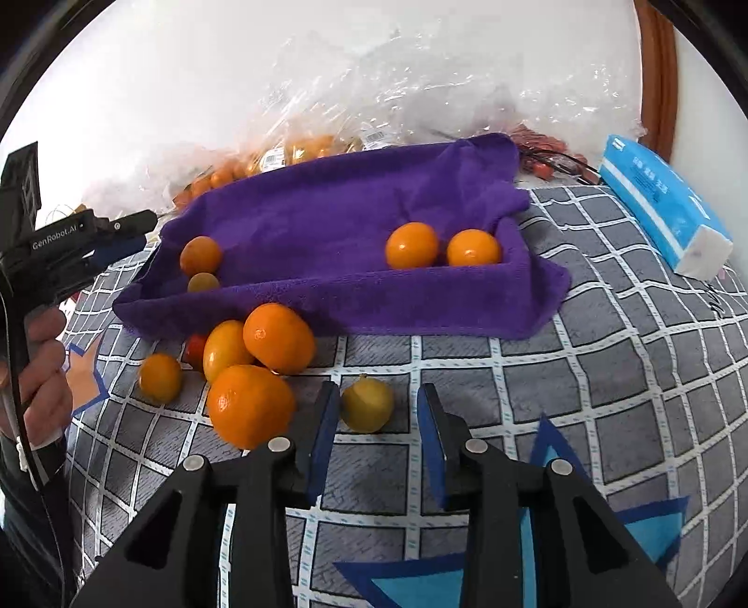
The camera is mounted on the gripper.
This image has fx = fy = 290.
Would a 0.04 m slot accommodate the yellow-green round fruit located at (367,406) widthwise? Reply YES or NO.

YES

